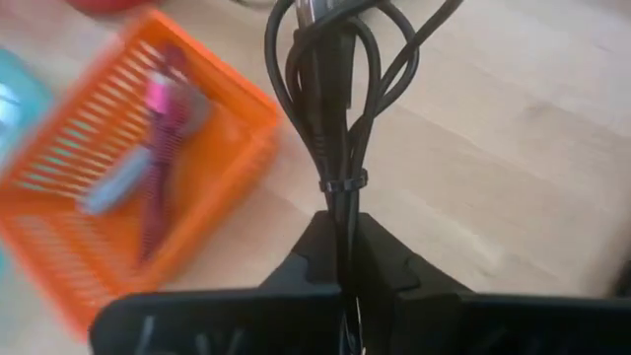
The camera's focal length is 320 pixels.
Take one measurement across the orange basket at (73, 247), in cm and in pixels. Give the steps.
Real size ≈ 15.1 cm
Edges: (36, 281), (227, 65)
Size in pixels = sqrt((227 - 36)^2 + (281 - 65)^2) = 288 px
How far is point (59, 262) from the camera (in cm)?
18.0
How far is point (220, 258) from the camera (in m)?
0.21
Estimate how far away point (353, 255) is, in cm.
8.7
